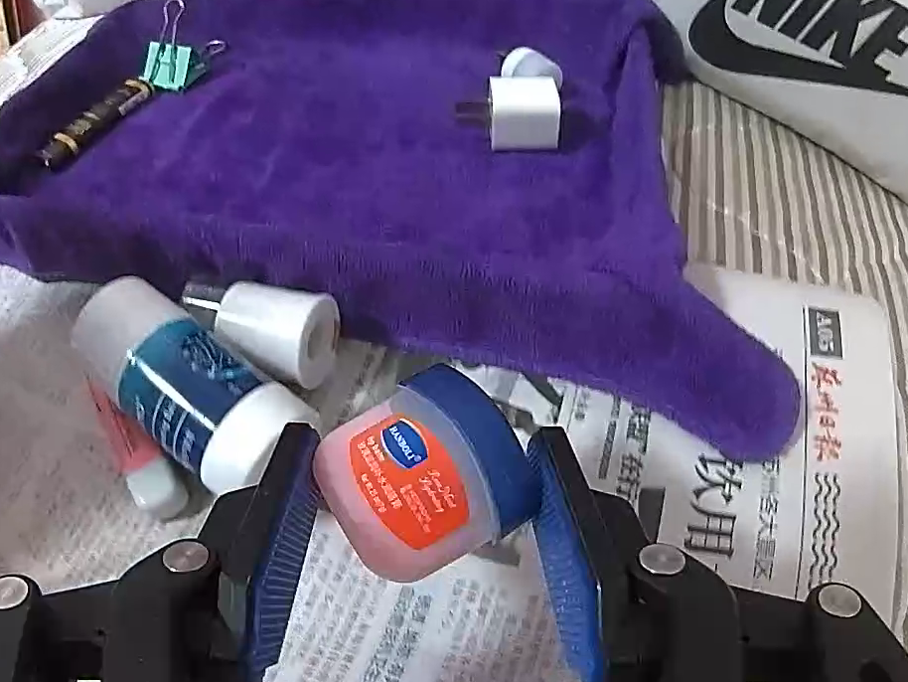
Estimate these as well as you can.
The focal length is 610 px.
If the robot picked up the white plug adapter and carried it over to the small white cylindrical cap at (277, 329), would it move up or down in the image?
Down
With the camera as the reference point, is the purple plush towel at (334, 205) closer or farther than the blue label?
Farther
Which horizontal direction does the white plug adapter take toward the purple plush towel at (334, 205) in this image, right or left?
Left
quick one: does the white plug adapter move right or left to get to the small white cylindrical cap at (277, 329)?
Left
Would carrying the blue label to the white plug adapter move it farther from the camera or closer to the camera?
Farther
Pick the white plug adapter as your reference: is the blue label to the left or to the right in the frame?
Left
